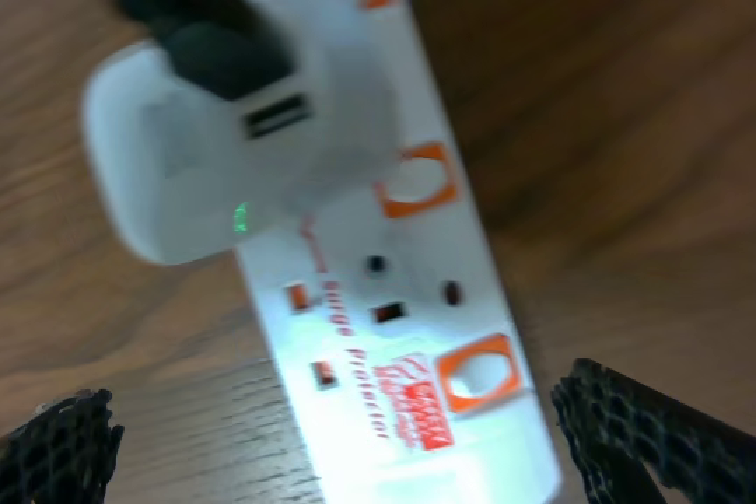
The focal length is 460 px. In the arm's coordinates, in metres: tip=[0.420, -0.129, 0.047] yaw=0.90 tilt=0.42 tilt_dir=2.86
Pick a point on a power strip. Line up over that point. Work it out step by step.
Power strip: pixel (375, 289)
Spot straight below the gripper: (338, 369)
Offset right in the picture ≈ 0.011 m
Offset up in the picture ≈ 0.023 m
Picture right, in the arm's axes = (cos(yaw), sin(yaw)) = (cos(0.90), sin(0.90)) = (0.622, 0.783)
Picture up, in the arm's axes = (-sin(yaw), cos(yaw)) = (-0.783, 0.622)
Move = offset right * picture right + offset up * picture up = 0.011 * (0.622, 0.783) + 0.023 * (-0.783, 0.622) = (-0.011, 0.023) m
Goal = tip + move = (0.420, -0.129) + (-0.011, 0.023) = (0.409, -0.106) m
Distance to move = sqrt((-0.011)^2 + 0.023^2) = 0.025 m
Lined up before moving (within 0.02 m)? 0.025 >= 0.02, so no
